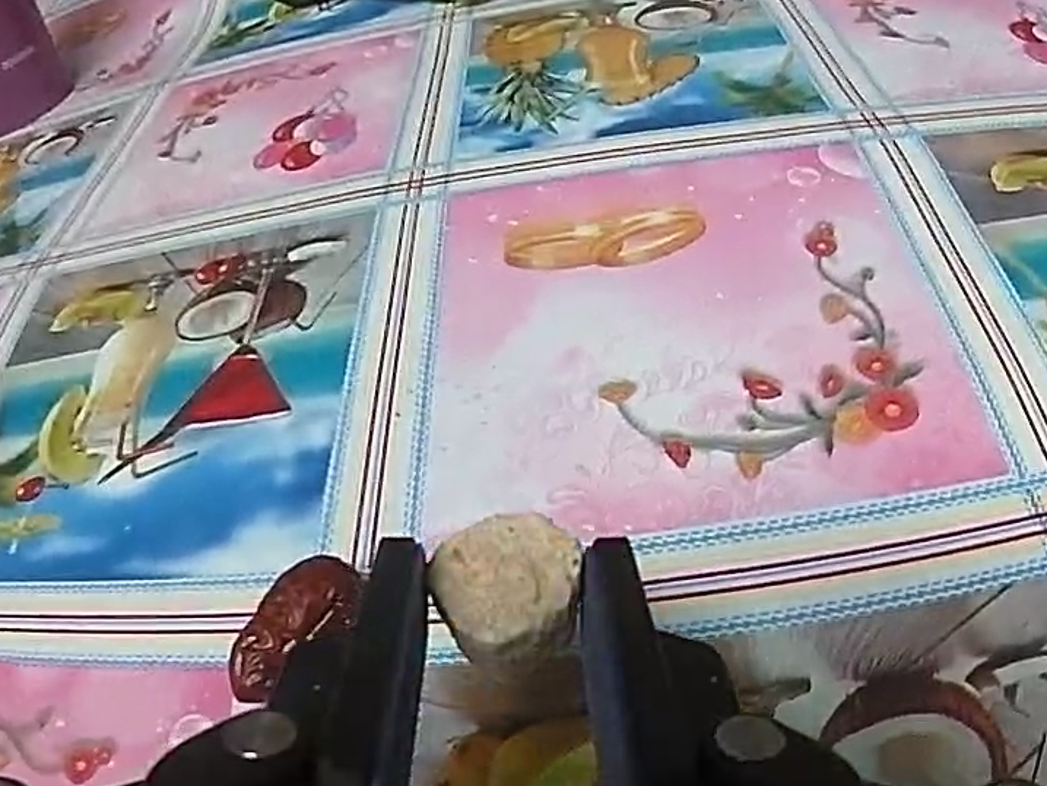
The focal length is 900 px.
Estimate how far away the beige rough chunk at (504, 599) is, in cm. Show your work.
Real size: about 2.2 cm
Edges: (504, 514), (504, 671)
Apparent size = 671 - 514 = 157 px
Distance = focal length * real size / apparent size = 900 * 2.2 / 157 = 12.6 cm
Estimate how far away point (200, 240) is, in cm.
28.6
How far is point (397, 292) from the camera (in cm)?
24.3
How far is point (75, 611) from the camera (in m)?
0.183
